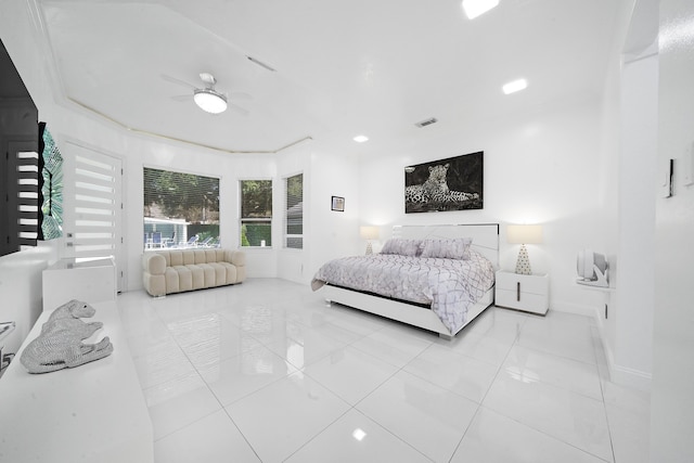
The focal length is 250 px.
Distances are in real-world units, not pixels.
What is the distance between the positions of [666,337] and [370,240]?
4662mm

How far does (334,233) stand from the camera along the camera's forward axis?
5.27 meters

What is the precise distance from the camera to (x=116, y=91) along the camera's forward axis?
311 cm

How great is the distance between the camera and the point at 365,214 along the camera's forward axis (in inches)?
221

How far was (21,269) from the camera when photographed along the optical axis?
1738mm

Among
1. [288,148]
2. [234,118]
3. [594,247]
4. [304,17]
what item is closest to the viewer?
[304,17]

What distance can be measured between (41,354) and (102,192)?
3.78 meters

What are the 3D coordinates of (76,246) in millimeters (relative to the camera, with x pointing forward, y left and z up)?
(3545, 3891, -218)

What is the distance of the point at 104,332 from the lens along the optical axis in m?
1.65

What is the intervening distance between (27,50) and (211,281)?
3.44 m

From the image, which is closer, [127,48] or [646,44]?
[646,44]

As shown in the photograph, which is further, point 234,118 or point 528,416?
point 234,118

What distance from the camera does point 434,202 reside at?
14.6ft

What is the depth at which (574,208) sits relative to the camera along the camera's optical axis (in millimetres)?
3225

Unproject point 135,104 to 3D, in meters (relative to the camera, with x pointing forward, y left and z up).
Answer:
(3.44, 2.96, 1.77)

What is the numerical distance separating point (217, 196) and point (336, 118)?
10.8ft

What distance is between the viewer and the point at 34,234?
147cm

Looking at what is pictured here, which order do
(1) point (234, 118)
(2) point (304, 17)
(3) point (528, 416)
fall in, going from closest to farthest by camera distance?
(3) point (528, 416) → (2) point (304, 17) → (1) point (234, 118)

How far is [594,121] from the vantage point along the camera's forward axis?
308cm

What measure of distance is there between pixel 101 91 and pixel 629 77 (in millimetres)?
5312

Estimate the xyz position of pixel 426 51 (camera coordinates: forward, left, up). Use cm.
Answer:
(235, -76, 172)

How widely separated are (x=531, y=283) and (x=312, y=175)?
3921 millimetres

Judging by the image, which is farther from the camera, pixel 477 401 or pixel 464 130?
pixel 464 130
